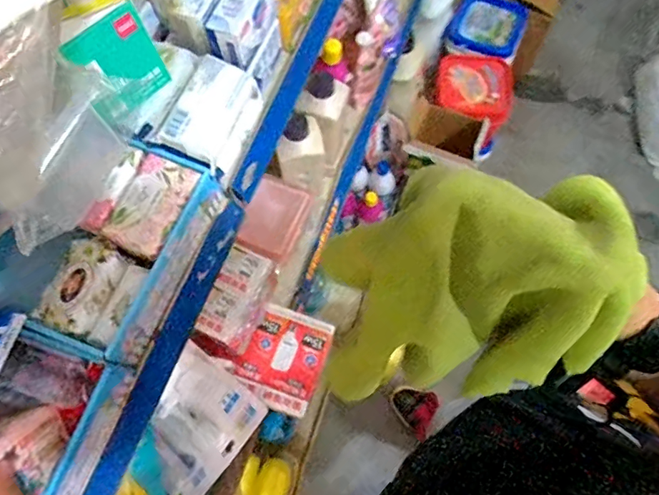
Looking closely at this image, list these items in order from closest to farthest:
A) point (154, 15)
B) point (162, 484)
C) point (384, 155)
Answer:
1. point (154, 15)
2. point (162, 484)
3. point (384, 155)

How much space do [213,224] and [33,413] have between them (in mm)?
232

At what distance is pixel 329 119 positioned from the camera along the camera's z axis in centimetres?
80.3

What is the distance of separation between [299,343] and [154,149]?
357 millimetres

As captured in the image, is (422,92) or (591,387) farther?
(422,92)

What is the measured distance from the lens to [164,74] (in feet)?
1.587

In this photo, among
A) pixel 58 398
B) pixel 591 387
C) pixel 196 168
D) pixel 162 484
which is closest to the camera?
pixel 591 387

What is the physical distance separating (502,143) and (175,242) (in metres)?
1.249

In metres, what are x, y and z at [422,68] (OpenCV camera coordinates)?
(0.262, -0.502, 1.350)

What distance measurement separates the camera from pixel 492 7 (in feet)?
4.416

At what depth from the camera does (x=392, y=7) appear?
3.225ft

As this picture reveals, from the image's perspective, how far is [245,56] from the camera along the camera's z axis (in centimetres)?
51.2

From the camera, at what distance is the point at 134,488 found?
0.649m

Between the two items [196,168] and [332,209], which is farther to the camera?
[332,209]

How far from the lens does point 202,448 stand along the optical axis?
686mm

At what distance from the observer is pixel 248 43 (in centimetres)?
50.6

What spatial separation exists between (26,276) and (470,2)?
136.6 cm

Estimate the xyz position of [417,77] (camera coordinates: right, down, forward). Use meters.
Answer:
(0.244, -0.469, 1.329)

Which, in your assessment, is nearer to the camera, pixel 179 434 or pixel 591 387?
pixel 591 387

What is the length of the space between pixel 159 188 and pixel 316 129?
0.368 metres

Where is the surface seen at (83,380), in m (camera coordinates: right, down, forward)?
(-0.217, 0.117, 0.433)

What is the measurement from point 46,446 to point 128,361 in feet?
0.292

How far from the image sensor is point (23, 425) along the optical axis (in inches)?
15.49
